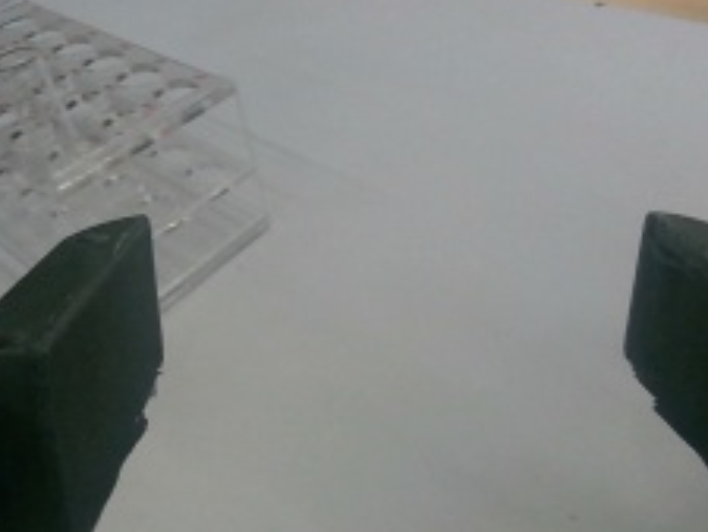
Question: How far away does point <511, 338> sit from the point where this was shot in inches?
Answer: 9.6 inches.

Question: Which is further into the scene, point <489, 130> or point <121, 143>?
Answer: Point <489, 130>.

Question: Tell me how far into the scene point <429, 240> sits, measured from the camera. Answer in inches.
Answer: 11.2 inches.

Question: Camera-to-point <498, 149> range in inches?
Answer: 12.7 inches.

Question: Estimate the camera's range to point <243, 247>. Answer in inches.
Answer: 11.5 inches.

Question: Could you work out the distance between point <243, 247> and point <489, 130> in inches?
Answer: 5.3 inches.

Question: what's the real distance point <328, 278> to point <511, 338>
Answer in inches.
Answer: 3.0 inches.

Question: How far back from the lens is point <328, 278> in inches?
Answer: 10.8 inches.

